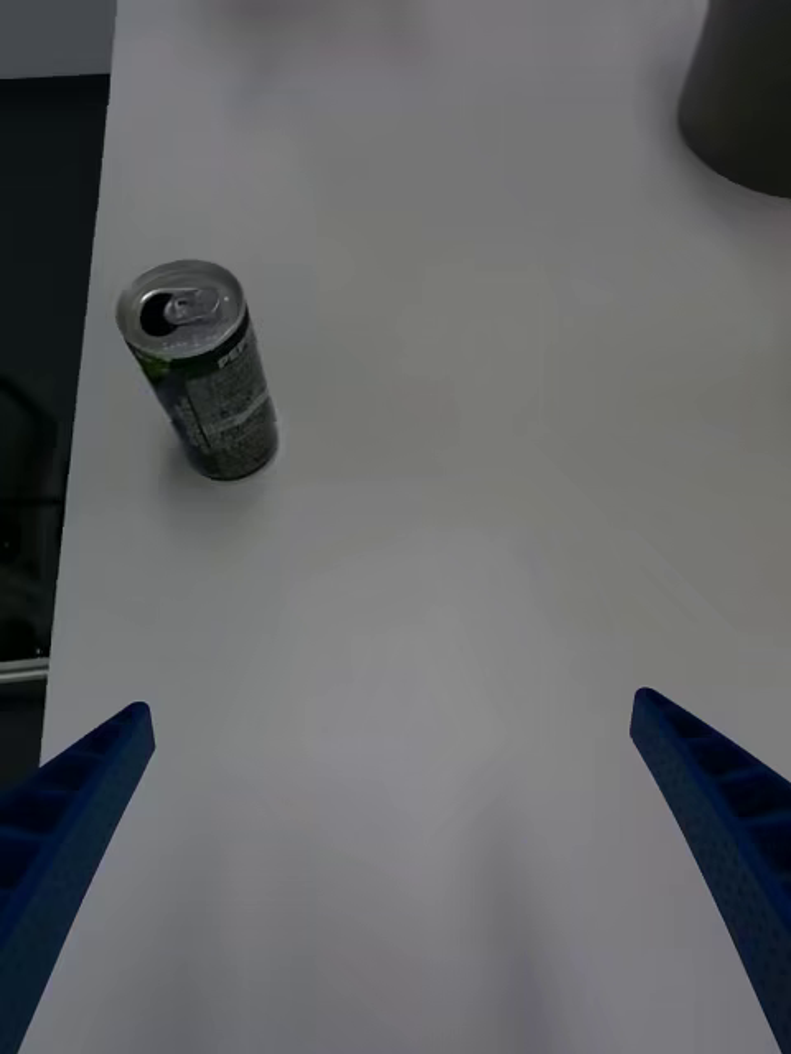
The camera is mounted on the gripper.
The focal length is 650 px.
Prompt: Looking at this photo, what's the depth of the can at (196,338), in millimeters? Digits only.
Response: 255

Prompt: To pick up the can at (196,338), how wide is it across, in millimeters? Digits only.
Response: 46

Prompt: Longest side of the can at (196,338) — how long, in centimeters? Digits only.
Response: 10.6

